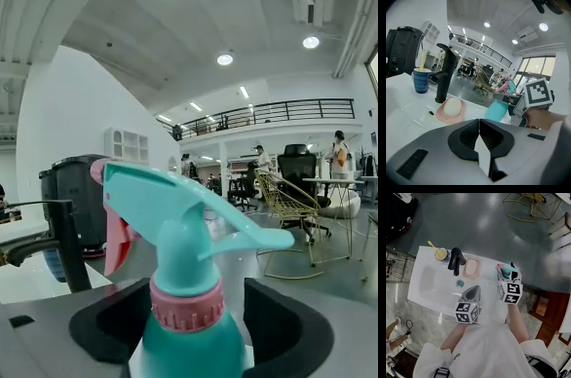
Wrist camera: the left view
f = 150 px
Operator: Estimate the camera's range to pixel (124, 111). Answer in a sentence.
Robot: Along the camera's viewing axis, pixel (124, 111) is 2.98 m out.
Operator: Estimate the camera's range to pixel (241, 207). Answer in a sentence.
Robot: Along the camera's viewing axis, pixel (241, 207) is 3.23 m out.
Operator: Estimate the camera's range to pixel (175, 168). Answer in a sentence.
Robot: Along the camera's viewing axis, pixel (175, 168) is 4.50 m out.
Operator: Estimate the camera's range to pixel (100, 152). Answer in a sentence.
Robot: Along the camera's viewing axis, pixel (100, 152) is 2.50 m out.
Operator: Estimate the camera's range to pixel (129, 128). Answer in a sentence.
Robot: Along the camera's viewing axis, pixel (129, 128) is 3.10 m out.
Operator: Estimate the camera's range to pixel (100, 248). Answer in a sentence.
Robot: Along the camera's viewing axis, pixel (100, 248) is 1.31 m out.
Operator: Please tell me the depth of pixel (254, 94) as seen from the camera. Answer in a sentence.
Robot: Measured from the camera, pixel (254, 94) is 4.87 m away.
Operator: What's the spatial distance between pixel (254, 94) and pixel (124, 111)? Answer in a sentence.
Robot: The estimated distance from pixel (124, 111) to pixel (254, 94) is 4.70 m.
